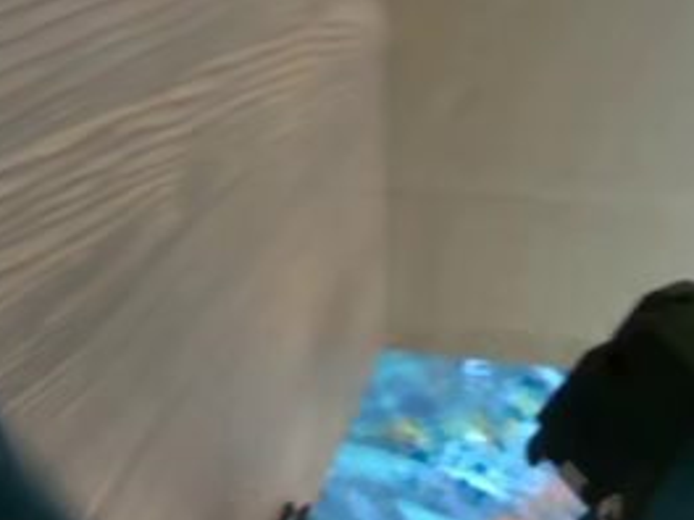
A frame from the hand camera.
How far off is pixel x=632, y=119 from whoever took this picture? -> Roughly 915 mm
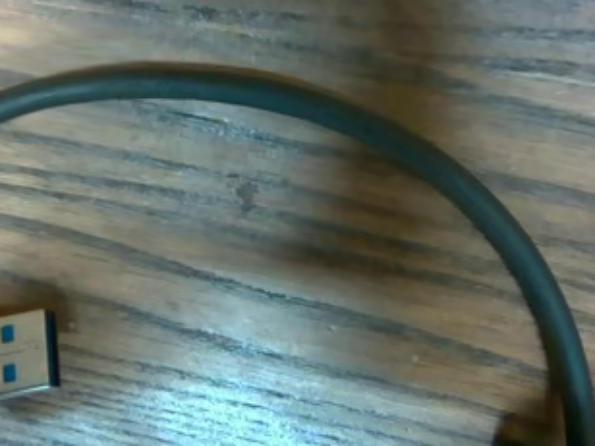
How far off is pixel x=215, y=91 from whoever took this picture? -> Roughly 84 mm
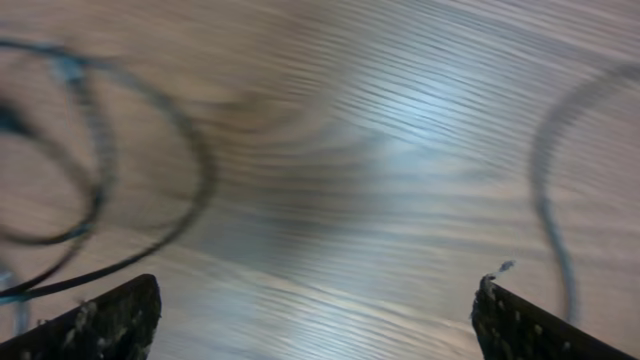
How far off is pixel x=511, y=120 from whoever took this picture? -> Roughly 219 mm
